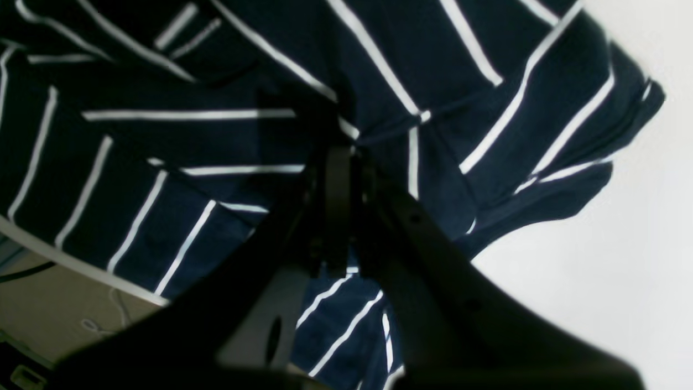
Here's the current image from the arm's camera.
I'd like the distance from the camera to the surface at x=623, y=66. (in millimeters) It's 128 mm away.
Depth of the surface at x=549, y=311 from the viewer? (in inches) The camera is 7.9 in from the surface at x=549, y=311.
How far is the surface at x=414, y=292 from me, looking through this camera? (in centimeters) About 7.0 cm.
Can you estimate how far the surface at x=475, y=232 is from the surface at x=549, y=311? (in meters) That's roughly 0.097 m.
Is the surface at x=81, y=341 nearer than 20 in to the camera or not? No.
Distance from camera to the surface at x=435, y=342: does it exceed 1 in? Yes.
